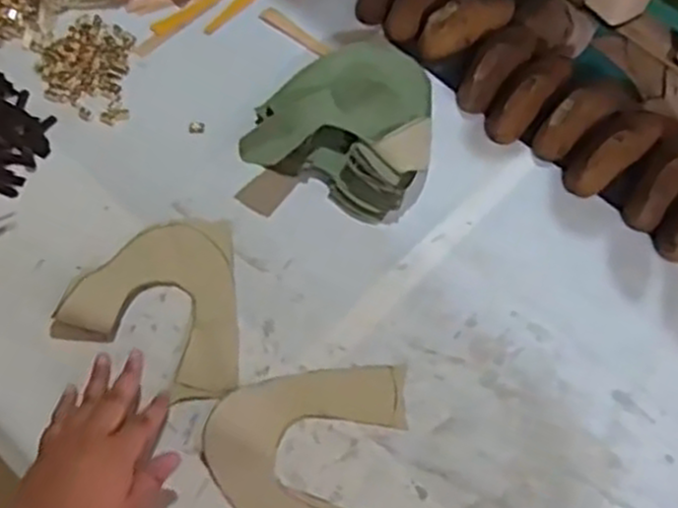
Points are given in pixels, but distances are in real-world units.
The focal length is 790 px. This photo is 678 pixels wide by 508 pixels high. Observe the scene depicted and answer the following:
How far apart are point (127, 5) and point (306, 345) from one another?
47.8cm

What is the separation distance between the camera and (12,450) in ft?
2.272

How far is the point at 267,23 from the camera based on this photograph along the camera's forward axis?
915 mm

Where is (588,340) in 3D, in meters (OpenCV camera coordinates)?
(0.233, 0.080, 0.735)

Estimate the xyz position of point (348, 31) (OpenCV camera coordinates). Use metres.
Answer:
(0.011, -0.257, 0.906)

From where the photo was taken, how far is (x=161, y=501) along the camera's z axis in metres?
0.653

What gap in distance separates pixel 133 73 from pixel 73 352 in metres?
0.333

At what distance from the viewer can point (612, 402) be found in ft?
2.322

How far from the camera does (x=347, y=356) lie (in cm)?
72.3

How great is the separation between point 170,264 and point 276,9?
354 mm

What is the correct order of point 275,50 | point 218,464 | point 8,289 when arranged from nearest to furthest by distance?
point 218,464 → point 8,289 → point 275,50

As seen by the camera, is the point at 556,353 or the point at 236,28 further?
the point at 236,28

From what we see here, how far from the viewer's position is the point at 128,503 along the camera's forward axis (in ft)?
1.957

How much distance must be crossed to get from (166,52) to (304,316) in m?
0.367

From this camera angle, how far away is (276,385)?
695 millimetres

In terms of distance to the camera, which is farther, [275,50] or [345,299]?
[275,50]

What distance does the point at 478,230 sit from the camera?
794 mm

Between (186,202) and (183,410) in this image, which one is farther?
(186,202)

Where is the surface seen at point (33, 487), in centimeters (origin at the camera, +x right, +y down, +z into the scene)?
(-22.4, 17.1, 57.7)

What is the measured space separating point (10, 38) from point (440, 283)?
0.556m

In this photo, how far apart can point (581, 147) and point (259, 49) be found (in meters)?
0.371

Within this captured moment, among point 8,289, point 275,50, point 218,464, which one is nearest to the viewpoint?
point 218,464

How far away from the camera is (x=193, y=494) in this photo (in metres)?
0.654
